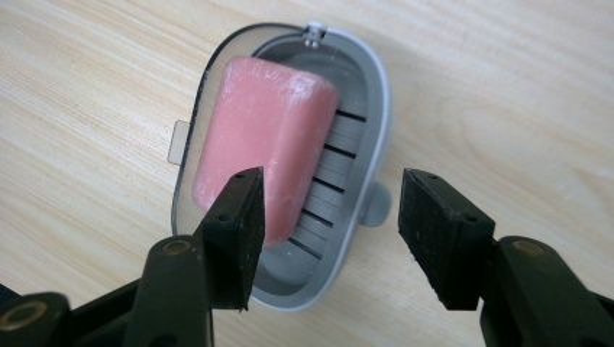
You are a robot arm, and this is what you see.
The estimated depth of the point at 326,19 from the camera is 17.7 cm.
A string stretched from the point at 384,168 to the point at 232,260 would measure 13.0 cm.
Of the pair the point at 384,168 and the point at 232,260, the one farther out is the point at 384,168.
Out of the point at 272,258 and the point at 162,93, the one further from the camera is the point at 162,93.
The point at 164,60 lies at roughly 19.4 cm from the camera.
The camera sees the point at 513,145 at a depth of 17.2 cm.
